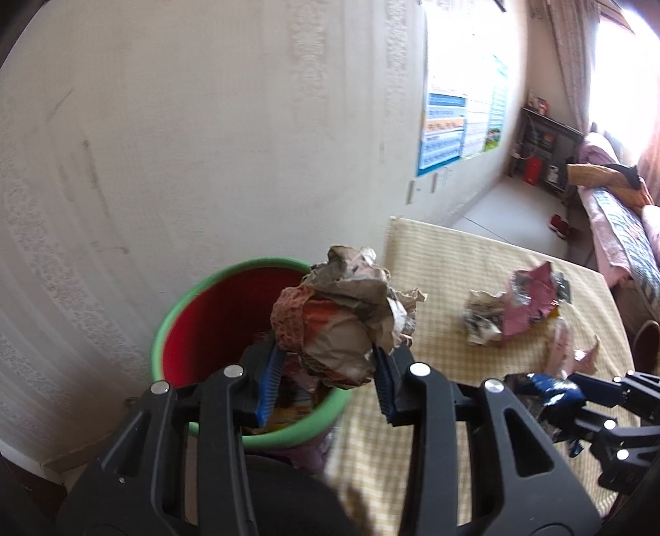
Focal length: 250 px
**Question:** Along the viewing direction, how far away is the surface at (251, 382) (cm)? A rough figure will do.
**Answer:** 7 cm

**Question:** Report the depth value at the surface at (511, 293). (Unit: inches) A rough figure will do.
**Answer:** 10 in

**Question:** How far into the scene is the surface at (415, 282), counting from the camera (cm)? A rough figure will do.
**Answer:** 35 cm

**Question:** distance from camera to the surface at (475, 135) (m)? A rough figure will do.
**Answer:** 0.97 m

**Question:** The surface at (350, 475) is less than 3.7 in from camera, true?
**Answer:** no

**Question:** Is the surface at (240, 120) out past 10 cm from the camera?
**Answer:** yes

